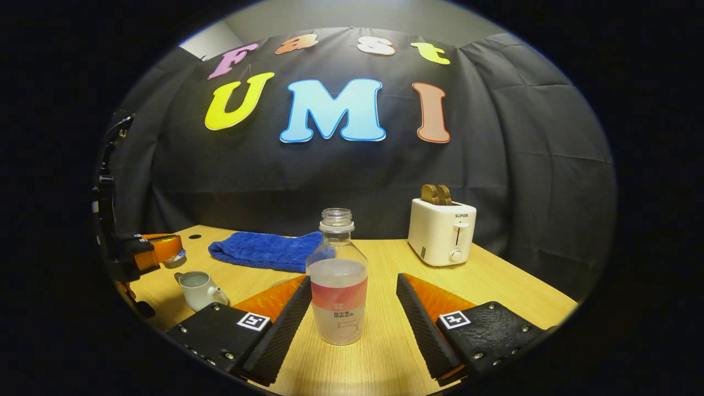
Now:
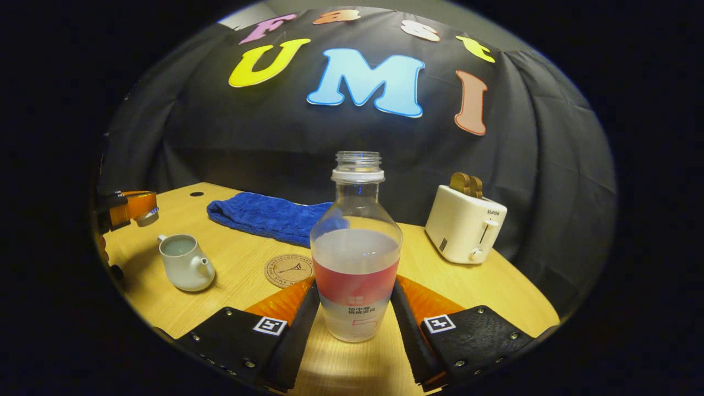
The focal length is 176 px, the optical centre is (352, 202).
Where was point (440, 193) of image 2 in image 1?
[414, 206]
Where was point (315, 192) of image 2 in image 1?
[302, 224]
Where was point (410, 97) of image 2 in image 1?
[372, 121]
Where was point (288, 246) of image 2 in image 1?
[285, 273]
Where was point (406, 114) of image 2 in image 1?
[370, 139]
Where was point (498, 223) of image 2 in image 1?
[468, 223]
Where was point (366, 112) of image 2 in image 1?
[334, 143]
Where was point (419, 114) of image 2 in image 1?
[383, 136]
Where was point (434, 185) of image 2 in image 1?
[408, 199]
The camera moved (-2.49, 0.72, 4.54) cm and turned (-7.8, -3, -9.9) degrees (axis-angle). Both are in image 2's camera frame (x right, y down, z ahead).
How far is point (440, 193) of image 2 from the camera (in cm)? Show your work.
In image 1: (414, 206)
Lens distortion: too large to triangulate
Estimated depth ≈ 37.3 cm
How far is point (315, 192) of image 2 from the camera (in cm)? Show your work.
In image 1: (302, 224)
Lens distortion: small
Corrected for the turn = (302, 224) rotated by (7.8, 3, 9.9) degrees = (311, 192)
Shift in x = 311 − 315 = -4 px, too small to triangulate
Estimated depth ≈ 48.6 cm
